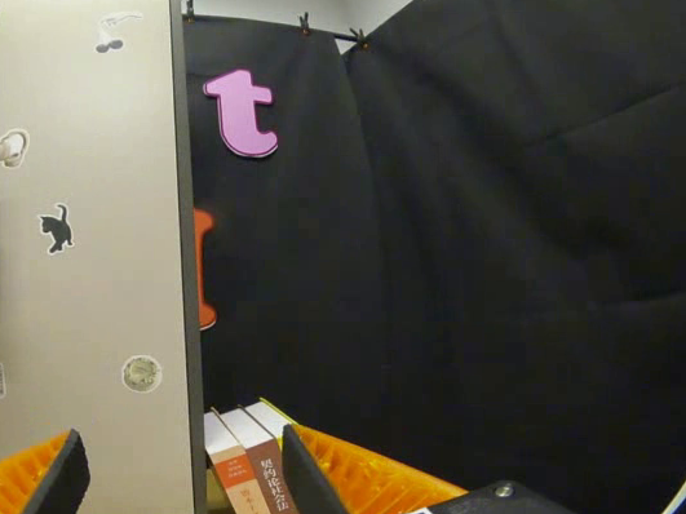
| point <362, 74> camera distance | 112.9 centimeters |
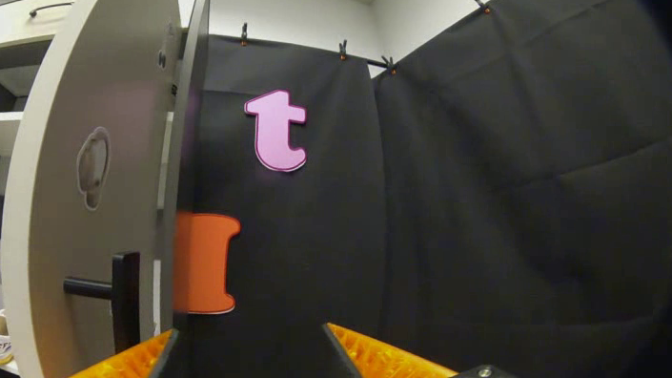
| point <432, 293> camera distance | 73.0 centimeters |
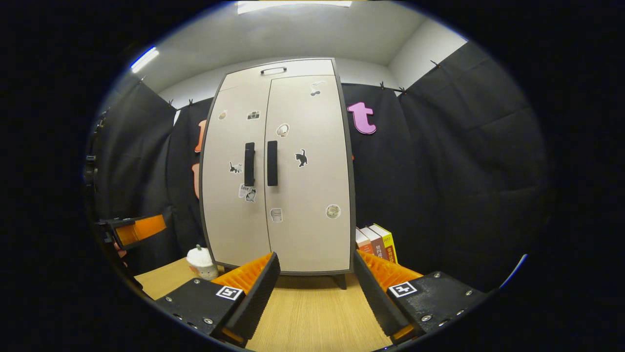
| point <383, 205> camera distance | 86.5 centimeters |
